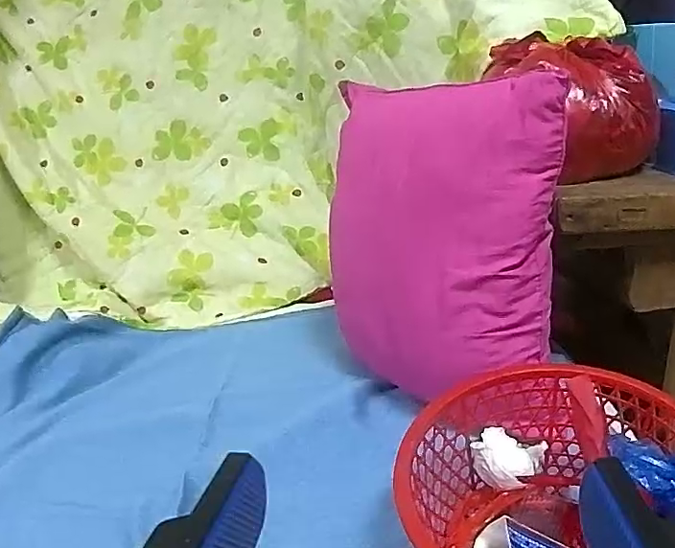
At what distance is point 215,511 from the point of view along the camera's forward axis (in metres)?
0.106

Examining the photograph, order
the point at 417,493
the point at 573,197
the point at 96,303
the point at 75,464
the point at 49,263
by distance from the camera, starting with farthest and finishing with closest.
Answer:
the point at 49,263 → the point at 96,303 → the point at 75,464 → the point at 573,197 → the point at 417,493

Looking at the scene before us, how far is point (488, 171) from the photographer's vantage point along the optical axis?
50.3 cm

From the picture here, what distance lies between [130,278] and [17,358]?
1.060 feet

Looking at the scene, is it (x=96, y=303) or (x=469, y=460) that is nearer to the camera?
(x=469, y=460)

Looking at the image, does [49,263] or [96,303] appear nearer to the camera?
[96,303]

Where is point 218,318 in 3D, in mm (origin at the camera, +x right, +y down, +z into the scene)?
(-235, 85, 1138)

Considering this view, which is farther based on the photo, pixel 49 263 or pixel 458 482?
pixel 49 263

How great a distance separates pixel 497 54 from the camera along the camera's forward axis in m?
0.671

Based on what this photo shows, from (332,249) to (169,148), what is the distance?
0.678 metres

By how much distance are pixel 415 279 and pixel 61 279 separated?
1.020 m

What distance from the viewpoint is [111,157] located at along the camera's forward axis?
4.150ft

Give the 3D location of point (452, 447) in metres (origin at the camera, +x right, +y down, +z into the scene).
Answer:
(0.089, 0.137, 0.444)

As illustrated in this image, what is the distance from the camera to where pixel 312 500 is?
0.559 m

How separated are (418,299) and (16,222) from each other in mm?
1146

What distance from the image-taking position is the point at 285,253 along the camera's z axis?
1214 millimetres

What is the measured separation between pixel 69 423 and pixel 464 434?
0.604m

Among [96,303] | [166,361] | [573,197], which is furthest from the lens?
[96,303]

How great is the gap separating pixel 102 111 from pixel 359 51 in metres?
0.648

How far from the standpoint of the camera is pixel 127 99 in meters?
1.255

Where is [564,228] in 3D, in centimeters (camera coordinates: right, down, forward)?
(22.0, -4.6, 54.5)

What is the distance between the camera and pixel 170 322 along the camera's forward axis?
3.784 ft

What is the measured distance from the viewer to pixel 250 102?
4.140 feet
